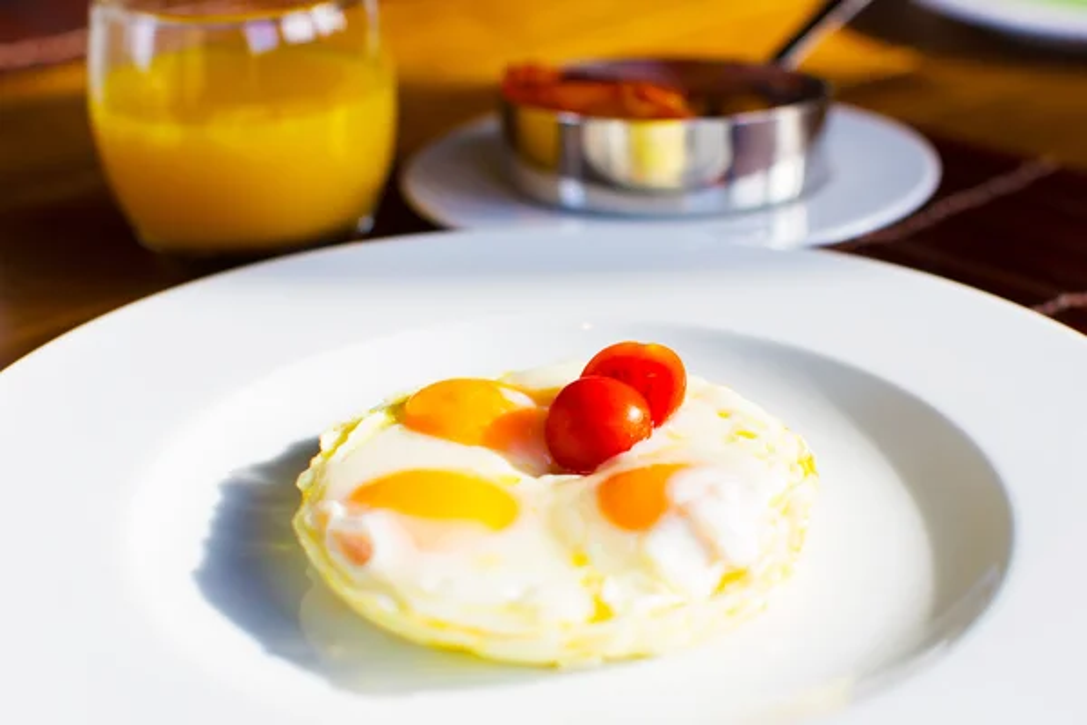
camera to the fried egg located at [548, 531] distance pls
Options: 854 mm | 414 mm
414 mm
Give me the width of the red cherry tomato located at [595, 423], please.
24 mm.
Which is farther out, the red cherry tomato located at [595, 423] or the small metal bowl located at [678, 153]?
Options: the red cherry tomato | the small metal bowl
the small metal bowl
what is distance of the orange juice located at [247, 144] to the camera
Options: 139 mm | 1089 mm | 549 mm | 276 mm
549 mm
